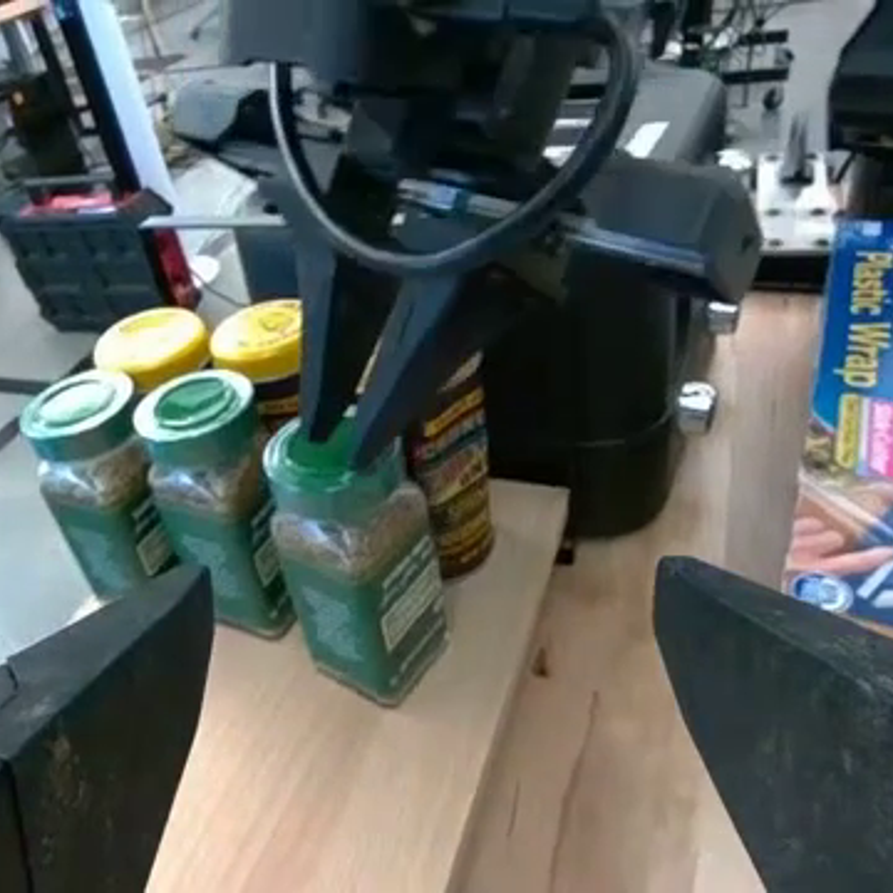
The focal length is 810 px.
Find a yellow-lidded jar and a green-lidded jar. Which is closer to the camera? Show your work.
Yellow-lidded jar: at (150, 348), depth ≈ 33.6 cm
Green-lidded jar: at (199, 430), depth ≈ 28.4 cm
Depths: 28.4 < 33.6
Answer: green-lidded jar
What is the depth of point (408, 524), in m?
0.28
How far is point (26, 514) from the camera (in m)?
1.94
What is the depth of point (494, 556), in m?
0.36
